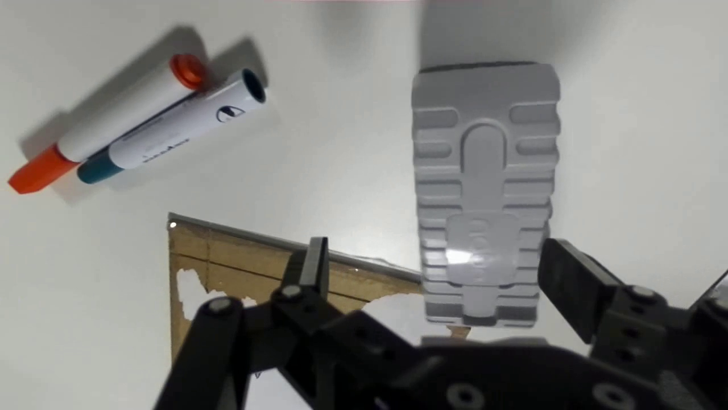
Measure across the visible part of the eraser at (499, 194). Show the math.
Actual size ≈ 5.4 cm
Opposite edges: (416, 196), (552, 194)
Apparent size = sqrt((552 - 416)^2 + (196 - 194)^2) = 136 px
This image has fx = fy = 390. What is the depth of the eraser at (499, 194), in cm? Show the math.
Depth = focal length * actual size / apparent size = 390 * 5.4 / 136 = 15.5 cm
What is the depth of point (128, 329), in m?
0.31
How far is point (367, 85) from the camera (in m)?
0.19
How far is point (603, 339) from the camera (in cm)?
9.0
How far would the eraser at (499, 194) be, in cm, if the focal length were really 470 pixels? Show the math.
Depth = focal length * actual size / apparent size = 470 * 5.4 / 136 = 18.7 cm
